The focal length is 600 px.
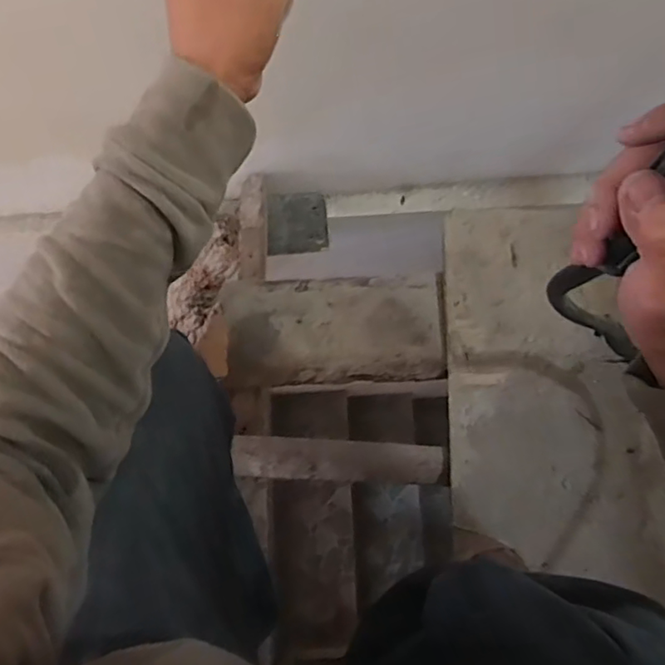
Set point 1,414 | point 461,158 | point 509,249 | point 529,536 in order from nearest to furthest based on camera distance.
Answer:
point 1,414 < point 529,536 < point 509,249 < point 461,158

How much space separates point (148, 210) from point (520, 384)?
51.8 centimetres

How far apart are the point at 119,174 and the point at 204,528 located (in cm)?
24.5

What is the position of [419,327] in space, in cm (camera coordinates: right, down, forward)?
(10.9, -0.6, 74.6)

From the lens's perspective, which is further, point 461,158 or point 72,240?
point 461,158

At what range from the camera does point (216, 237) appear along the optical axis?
600 millimetres

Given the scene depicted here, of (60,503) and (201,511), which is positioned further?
(201,511)

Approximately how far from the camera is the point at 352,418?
2392mm

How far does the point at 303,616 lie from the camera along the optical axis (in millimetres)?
2170

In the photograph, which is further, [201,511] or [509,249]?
[509,249]

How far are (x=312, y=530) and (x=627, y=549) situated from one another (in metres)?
1.804

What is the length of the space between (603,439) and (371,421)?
1.731 meters

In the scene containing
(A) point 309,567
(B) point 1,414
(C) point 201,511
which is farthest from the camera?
(A) point 309,567

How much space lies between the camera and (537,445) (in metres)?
0.694

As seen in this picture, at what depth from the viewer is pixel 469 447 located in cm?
70.1

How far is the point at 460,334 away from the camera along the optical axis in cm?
73.1

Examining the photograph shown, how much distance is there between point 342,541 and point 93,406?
2.195 metres

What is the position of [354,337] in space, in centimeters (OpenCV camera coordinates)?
(2.8, 0.7, 74.6)

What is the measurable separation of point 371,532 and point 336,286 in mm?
1921

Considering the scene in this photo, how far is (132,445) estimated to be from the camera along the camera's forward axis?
378mm

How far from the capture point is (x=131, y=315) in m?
0.336

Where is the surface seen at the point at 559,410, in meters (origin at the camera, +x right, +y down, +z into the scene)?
(0.268, 0.091, 0.701)

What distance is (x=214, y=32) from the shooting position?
313 mm
